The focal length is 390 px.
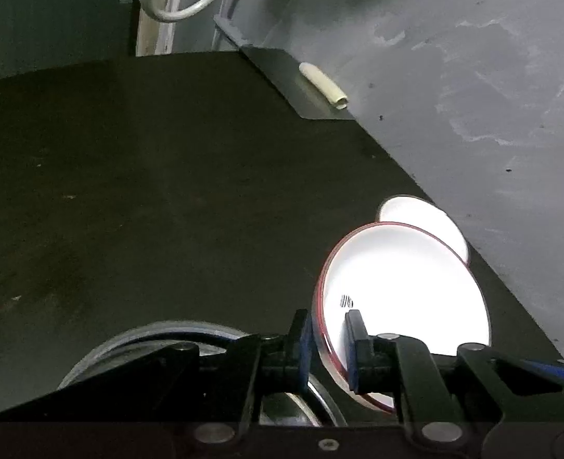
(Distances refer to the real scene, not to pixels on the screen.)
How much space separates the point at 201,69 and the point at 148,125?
142 millimetres

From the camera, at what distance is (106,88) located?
38.8 cm

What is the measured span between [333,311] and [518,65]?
0.289 m

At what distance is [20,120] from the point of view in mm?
322

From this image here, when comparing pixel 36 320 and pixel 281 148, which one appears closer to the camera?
pixel 36 320

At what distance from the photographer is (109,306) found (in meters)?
0.237

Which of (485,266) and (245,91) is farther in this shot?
(245,91)

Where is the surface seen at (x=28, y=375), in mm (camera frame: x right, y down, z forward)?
(-159, 88, 189)

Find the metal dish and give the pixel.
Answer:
(143, 346)

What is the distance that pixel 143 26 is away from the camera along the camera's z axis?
2.219ft

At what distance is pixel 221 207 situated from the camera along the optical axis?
319 millimetres

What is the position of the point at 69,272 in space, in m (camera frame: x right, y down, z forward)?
(-0.150, 0.029, 0.243)

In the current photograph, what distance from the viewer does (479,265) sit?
0.352m

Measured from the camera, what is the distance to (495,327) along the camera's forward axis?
1.003ft

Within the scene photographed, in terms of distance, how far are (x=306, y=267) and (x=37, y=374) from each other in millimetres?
211

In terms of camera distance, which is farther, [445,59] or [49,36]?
[49,36]

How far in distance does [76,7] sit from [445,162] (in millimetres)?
989

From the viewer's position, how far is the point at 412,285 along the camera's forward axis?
181 mm
